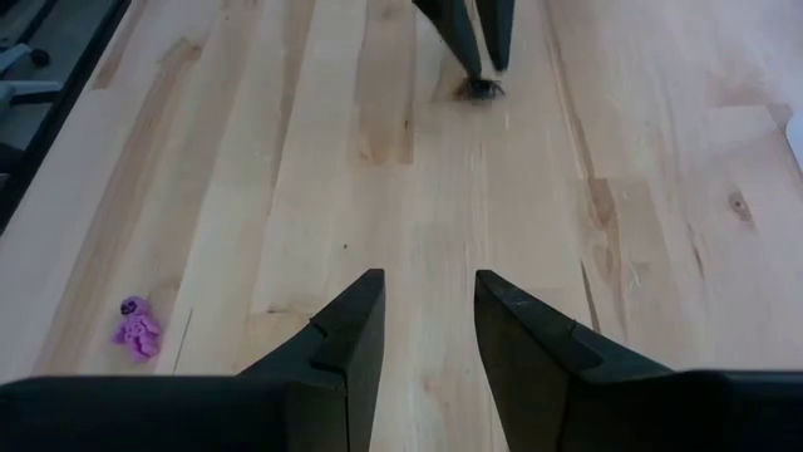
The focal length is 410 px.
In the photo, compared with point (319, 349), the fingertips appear higher.
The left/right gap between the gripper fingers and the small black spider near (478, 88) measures 0.04 m right.
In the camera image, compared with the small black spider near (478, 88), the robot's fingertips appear lower.
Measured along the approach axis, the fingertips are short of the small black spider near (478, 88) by 0.19 m.
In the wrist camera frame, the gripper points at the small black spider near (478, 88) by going up.
